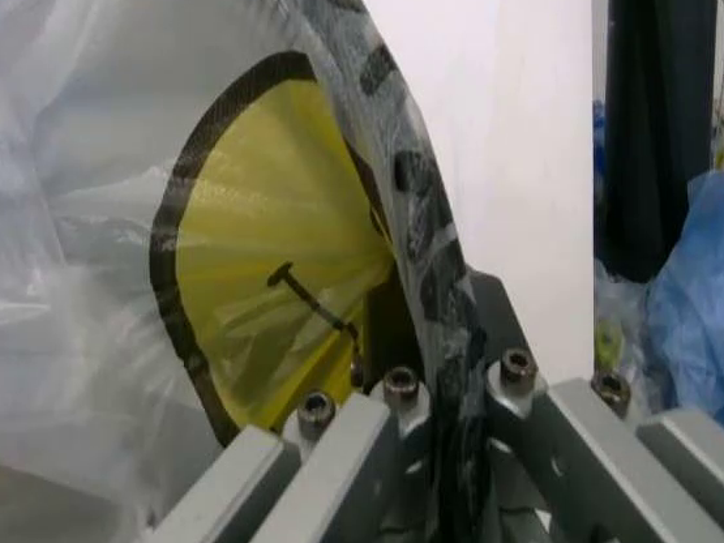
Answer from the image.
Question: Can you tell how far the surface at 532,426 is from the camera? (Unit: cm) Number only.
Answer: 8.4

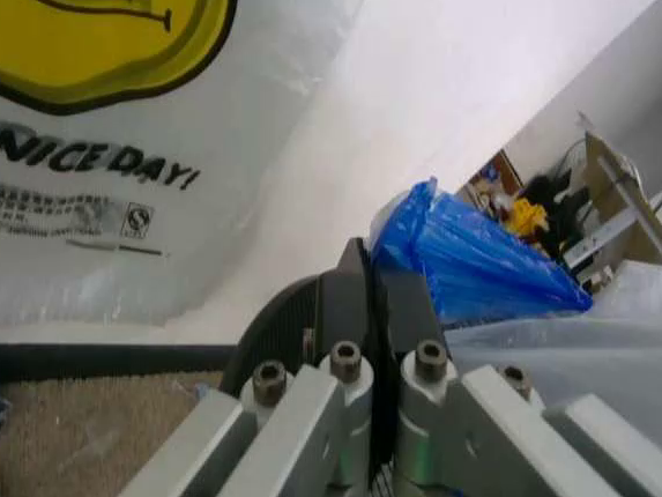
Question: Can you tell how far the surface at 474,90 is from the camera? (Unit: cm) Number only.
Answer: 39.8

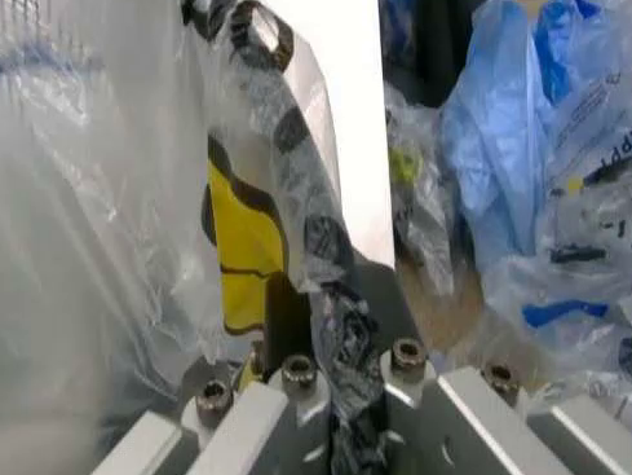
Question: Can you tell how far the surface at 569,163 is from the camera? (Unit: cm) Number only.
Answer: 58.3

